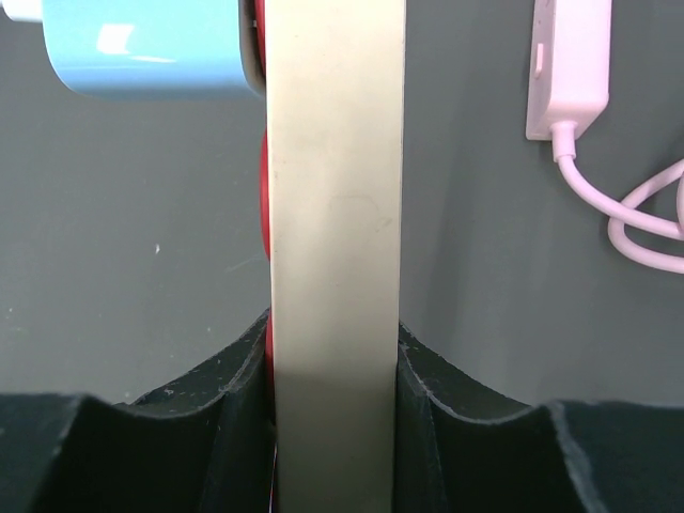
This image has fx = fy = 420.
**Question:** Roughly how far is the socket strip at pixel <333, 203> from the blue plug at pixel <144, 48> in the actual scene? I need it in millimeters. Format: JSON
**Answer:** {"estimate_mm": 53}

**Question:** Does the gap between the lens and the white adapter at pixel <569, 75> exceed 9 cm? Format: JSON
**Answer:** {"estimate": true}

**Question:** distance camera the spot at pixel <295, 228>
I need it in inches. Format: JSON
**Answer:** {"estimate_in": 3.5}

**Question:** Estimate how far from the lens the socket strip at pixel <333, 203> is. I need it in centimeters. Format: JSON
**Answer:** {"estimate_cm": 8.9}

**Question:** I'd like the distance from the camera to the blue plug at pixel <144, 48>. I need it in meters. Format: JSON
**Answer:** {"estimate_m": 0.089}

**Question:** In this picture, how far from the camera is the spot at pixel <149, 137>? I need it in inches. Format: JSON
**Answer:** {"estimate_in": 13.3}

